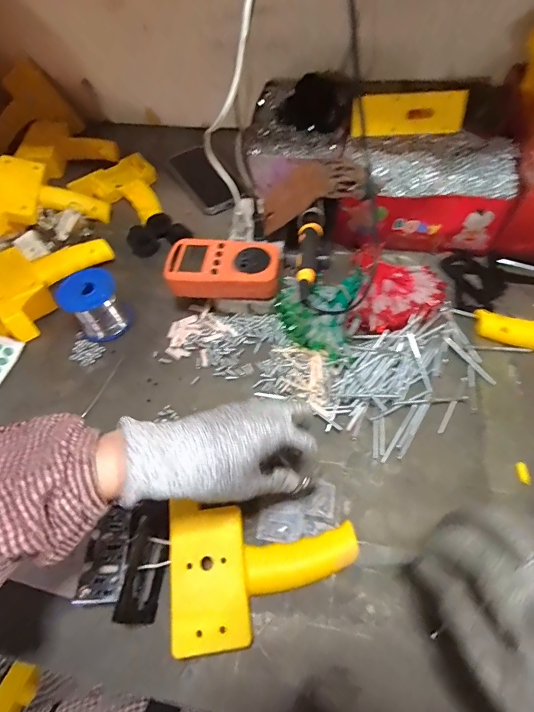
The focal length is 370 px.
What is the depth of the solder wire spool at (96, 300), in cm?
44.4
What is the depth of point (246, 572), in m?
0.29
